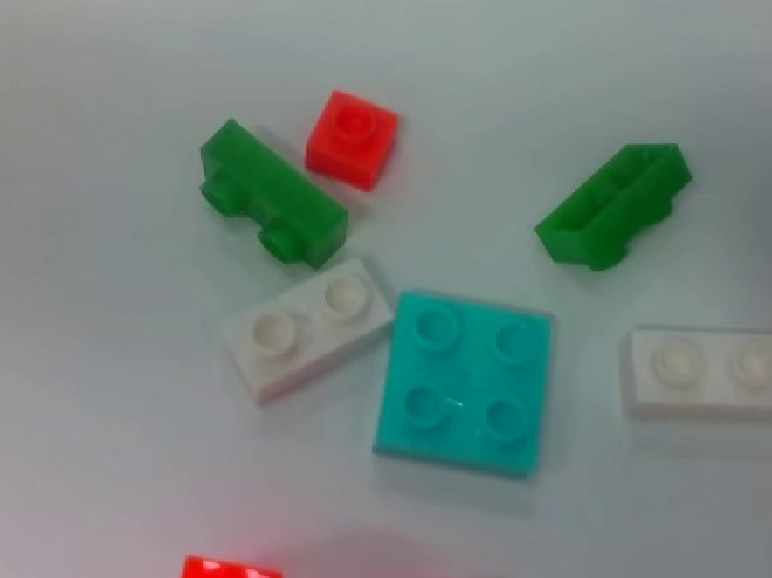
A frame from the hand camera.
To place the teal block @ 468,364 at the green block @ 250,180, which direction across the image would it travel, left or right?
Options: left | right

left

Is the 20 millimeters finger gap wide enough to fit the teal block @ 468,364?
Options: No | Yes

No

I need to know whether the green block @ 250,180 is narrow enough for fingers that open to 25 millimeters. Is it?
Options: No | Yes

Yes

On the screen, to get to the teal block @ 468,364, which vertical direction does the green block @ 250,180 need to take?
Options: up | down

down

